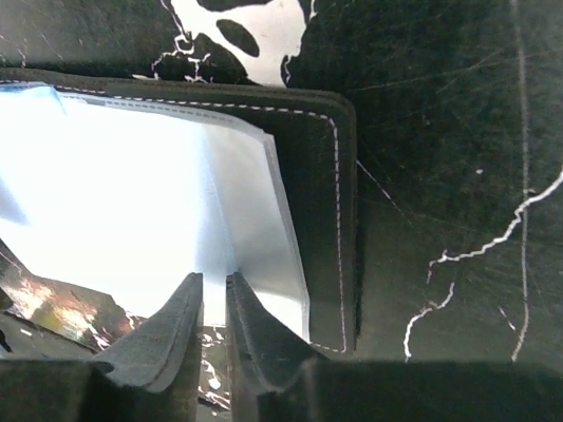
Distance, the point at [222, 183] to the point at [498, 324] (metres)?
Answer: 0.083
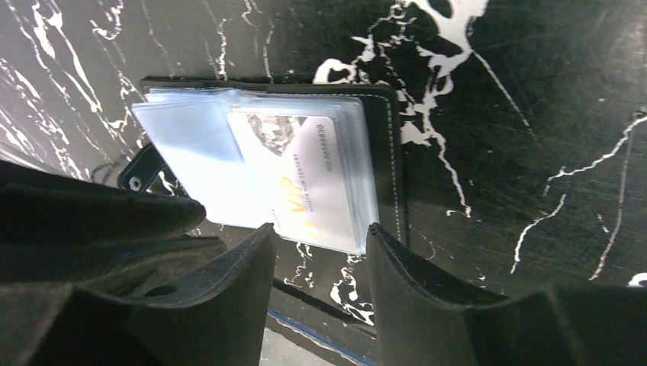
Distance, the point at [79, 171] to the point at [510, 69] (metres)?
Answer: 0.431
